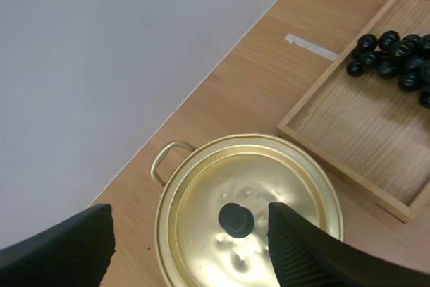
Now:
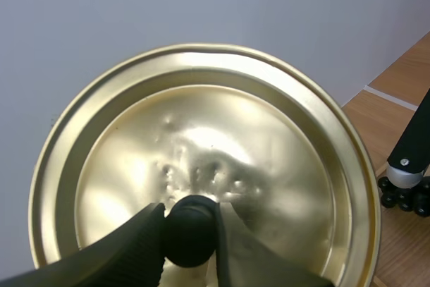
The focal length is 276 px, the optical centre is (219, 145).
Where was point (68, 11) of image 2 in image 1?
out of view
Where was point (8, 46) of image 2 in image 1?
out of view
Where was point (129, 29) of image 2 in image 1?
out of view
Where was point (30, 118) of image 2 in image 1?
out of view
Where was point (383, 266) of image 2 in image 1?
[365, 162]
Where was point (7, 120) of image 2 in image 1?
out of view
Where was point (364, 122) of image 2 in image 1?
out of view
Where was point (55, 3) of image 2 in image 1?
out of view
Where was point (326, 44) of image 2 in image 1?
out of view
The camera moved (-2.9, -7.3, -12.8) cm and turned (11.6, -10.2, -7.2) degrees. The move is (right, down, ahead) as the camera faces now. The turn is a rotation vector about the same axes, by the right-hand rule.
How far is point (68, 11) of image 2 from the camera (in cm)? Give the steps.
Match in image 1: out of view, so can't triangulate
Estimated depth ≈ 24.3 cm
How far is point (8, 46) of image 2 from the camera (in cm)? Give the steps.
Match in image 1: out of view, so can't triangulate
Estimated depth ≈ 23.3 cm
